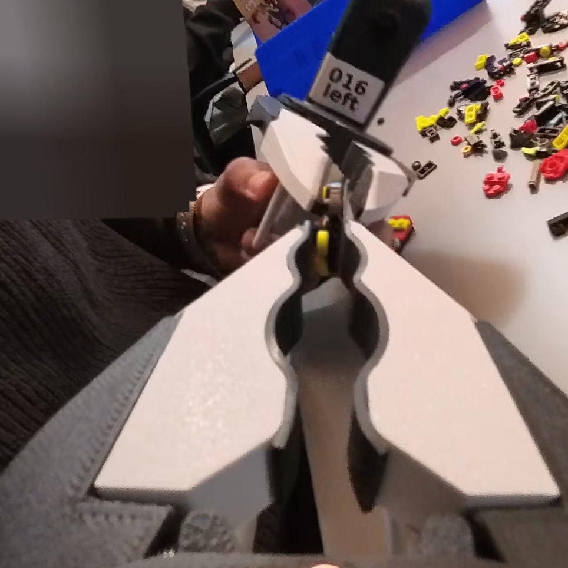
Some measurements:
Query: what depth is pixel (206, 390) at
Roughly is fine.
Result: 0.08 m
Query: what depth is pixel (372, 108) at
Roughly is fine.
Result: 0.29 m
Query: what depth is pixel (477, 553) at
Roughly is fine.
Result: 0.06 m
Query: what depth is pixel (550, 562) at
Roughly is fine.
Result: 0.05 m
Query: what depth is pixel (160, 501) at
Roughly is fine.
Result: 0.07 m
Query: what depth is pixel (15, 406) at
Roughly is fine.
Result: 0.21 m
